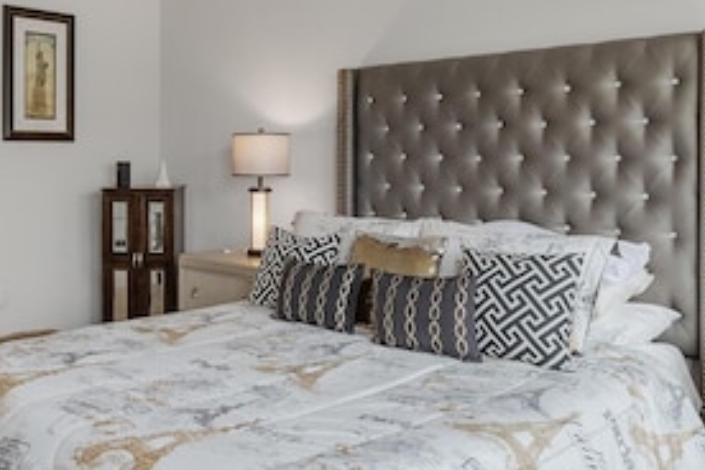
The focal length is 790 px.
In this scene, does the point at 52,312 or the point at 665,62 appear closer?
the point at 665,62

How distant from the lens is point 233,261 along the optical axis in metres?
3.91

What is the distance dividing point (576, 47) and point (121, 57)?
2.83 m

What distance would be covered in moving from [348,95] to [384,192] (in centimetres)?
53

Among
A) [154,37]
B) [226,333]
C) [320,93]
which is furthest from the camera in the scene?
[154,37]

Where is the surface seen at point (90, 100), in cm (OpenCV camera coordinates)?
(-163, -83, 463)

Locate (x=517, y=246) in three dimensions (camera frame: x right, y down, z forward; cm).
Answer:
(57, 3, 302)

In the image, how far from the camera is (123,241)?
4.52m

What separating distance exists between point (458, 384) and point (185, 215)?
9.76 feet

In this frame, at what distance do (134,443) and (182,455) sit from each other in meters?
0.14

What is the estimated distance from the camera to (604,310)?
2831 millimetres

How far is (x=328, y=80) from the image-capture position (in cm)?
410

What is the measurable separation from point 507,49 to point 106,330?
2045 mm

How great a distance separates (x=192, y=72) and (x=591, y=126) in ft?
8.37

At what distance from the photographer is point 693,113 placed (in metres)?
2.98

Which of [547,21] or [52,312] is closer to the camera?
[547,21]

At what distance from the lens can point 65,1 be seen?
4419 mm

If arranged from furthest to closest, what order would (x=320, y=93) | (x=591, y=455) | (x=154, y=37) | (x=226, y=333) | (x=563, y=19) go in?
(x=154, y=37), (x=320, y=93), (x=563, y=19), (x=226, y=333), (x=591, y=455)

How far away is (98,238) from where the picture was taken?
4769mm

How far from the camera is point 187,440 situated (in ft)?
5.67

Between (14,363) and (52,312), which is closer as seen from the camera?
(14,363)

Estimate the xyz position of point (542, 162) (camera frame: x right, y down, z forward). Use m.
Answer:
(0.73, -0.30, 3.30)

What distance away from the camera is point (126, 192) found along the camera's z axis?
4477mm
